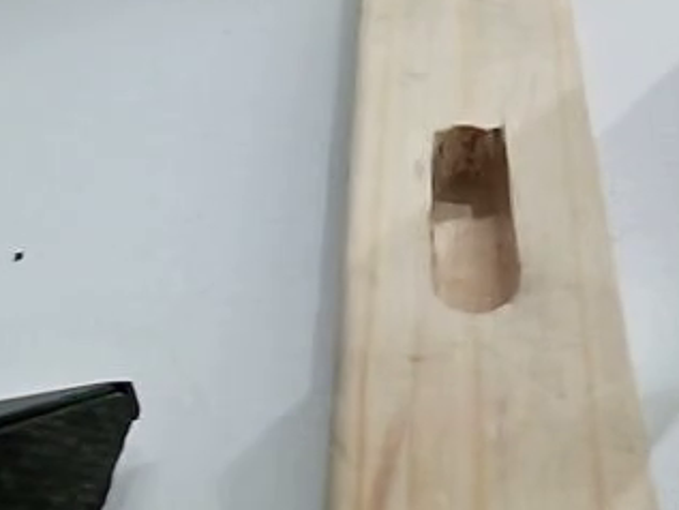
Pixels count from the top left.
Input: How far into the scene is the point at (384, 266), counting from the camera, in m?
Output: 0.085 metres
Input: How far into the scene is the point at (549, 200), counting from the camera, in m?
Output: 0.087 metres
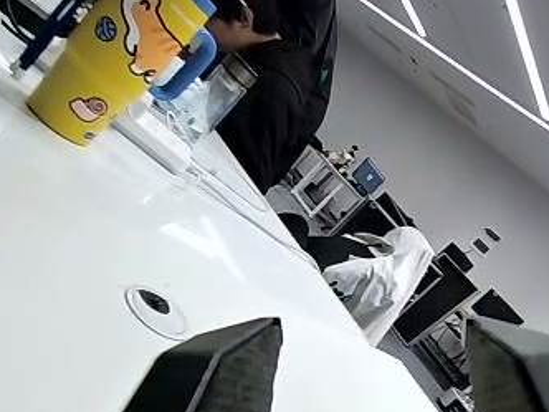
Input: How far into the scene is the point at (181, 194), counting from the camera, in m?
Output: 0.748 metres
Input: How far into the scene is the point at (71, 45), counting from the camera, in m?
Output: 0.586 metres
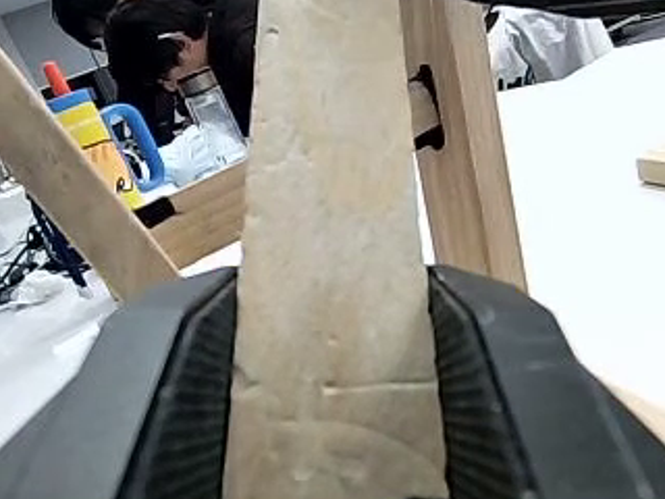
Input: How far into the scene is the point at (653, 383), counting from the camera, in m?
Output: 0.259 metres
Input: How far into the scene is the point at (115, 271), counting from the camera, in m?
Output: 0.185 metres
